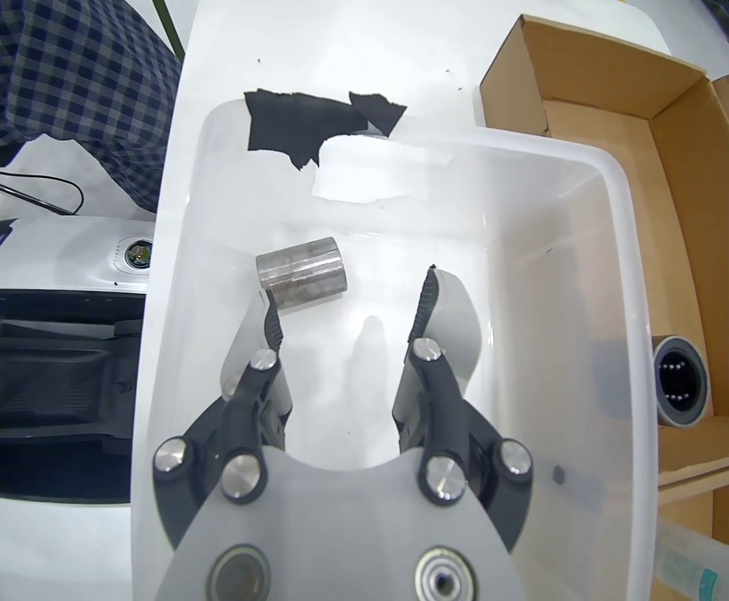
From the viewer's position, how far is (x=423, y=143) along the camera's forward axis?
0.12 m

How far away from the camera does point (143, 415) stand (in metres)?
0.17

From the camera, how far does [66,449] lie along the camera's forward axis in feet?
1.49

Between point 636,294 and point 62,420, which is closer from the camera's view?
point 636,294

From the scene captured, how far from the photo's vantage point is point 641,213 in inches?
9.11

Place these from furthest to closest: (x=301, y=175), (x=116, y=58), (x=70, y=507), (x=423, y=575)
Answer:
(x=70, y=507) > (x=116, y=58) > (x=301, y=175) > (x=423, y=575)

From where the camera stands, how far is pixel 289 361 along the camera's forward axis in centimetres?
18.8

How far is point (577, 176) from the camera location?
0.12m

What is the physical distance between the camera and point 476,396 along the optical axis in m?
0.19

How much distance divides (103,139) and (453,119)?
1.315 ft

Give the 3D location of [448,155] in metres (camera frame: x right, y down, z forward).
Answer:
(0.047, -0.065, 0.132)

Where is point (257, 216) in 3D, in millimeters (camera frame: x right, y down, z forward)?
(-67, -50, 191)

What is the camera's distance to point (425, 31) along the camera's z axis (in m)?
0.26

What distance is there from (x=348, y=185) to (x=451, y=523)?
0.501 feet

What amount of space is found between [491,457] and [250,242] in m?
0.19

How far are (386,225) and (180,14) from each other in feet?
4.33

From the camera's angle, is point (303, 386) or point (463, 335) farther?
point (303, 386)

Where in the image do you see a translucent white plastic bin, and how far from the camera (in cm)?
(626, 227), 11.1 cm
